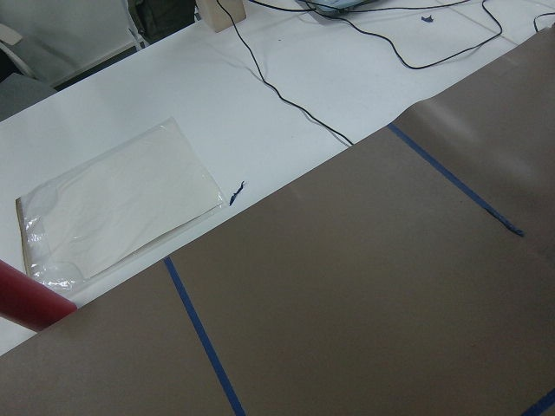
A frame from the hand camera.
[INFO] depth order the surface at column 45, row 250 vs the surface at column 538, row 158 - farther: The surface at column 45, row 250.
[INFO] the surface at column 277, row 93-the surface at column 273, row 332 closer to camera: The surface at column 273, row 332.
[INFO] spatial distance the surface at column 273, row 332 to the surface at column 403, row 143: 34.4 centimeters.
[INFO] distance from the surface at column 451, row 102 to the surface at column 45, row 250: 76.5 centimeters.
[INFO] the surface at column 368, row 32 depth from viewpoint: 94.7 centimeters.
